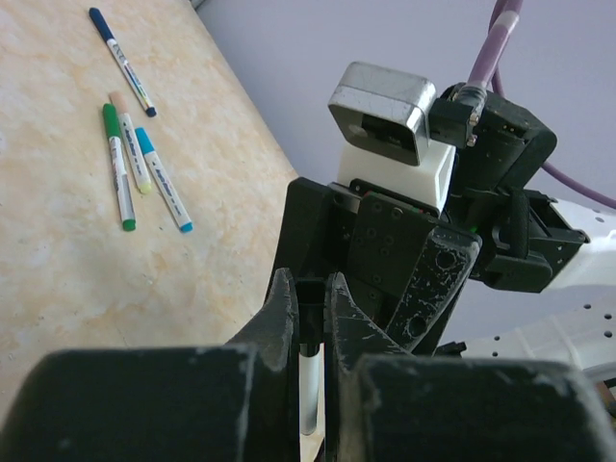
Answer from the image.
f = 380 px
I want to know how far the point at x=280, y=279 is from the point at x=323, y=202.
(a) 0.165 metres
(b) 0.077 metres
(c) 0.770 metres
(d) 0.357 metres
b
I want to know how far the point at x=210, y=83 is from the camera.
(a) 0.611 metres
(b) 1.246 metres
a
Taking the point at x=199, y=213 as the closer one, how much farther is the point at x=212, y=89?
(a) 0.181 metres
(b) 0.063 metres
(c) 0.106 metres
a
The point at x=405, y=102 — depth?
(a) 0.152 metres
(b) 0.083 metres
a
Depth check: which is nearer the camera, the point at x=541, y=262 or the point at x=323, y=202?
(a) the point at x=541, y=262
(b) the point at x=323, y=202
b
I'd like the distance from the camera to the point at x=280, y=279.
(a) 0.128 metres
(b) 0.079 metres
a
